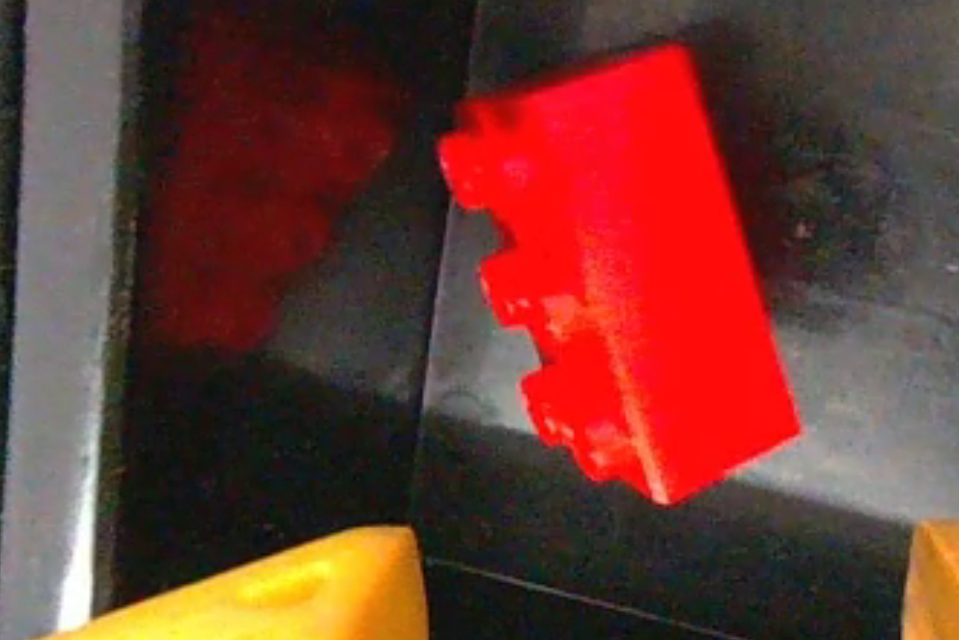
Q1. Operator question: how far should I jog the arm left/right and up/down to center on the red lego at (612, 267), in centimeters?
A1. The planar move that aligns the end effector with the red lego at (612, 267) is 0.5 centimetres left and 0.6 centimetres up.

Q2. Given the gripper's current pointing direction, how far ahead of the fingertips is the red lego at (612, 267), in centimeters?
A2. In the pointing direction, the distance still to close between the jaws and the red lego at (612, 267) is 4.1 centimetres.

